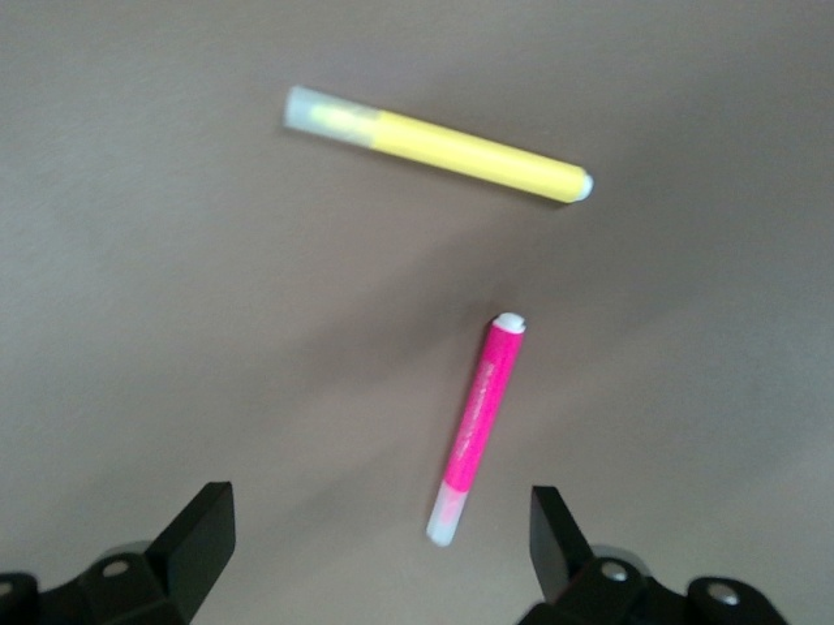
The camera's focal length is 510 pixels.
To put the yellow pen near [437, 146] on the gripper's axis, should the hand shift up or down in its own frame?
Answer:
It's up.
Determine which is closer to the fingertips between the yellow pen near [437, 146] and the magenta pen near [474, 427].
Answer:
That would be the magenta pen.
